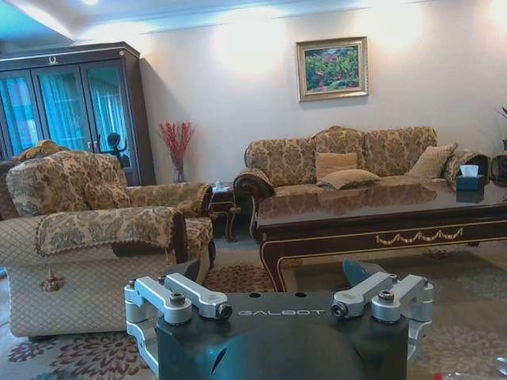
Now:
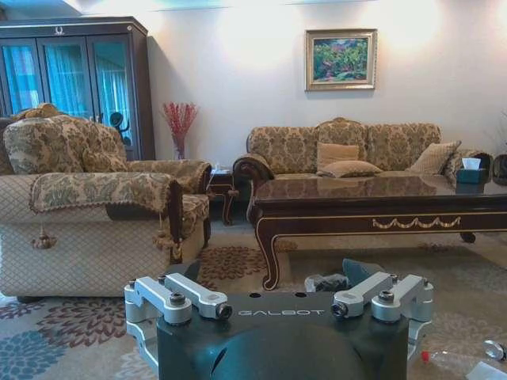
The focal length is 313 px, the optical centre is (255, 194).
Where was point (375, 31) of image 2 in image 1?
[365, 38]
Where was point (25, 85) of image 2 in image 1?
[22, 115]
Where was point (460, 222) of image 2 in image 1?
[463, 233]
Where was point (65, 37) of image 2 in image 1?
[59, 66]
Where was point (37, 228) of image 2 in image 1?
[45, 268]
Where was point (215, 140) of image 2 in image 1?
[214, 156]
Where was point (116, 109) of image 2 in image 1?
[113, 131]
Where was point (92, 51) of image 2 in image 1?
[86, 78]
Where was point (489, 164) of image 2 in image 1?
[487, 166]
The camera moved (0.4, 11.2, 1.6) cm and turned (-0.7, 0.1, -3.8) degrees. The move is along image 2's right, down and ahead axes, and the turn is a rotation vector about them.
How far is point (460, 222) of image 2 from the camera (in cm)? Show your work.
Same point in image 1: (463, 233)
Lens distortion: small
Corrected for the turn = (463, 233) rotated by (0.7, -0.1, 3.8) degrees = (459, 243)
Parallax in y = 243 − 222 = 21 px
Pixels from centre = 243 − 194 = 49 px
Depth = (focal length × move down − pixels from centre × move ahead) ÷ parallax = (313 × 11.2 − 49 × 1.6) ÷ 21 = (3505.6 − 78.4) ÷ 21 = 3427.2 ÷ 21 = 163.2 cm
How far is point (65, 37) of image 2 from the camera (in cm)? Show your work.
Same point in image 1: (59, 66)
Lens distortion: small
Corrected for the turn = (59, 66) rotated by (0.7, -0.1, 3.8) degrees = (66, 49)
Parallax in y = 49 − 37 = 12 px
Pixels from centre = 49 − 194 = -145 px
Depth = (focal length × move down − pixels from centre × move ahead) ÷ parallax = (313 × 11.2 − (-145) × 1.6) ÷ 12 = (3505.6 − (-232)) ÷ 12 = 3737.6 ÷ 12 = 311.5 cm
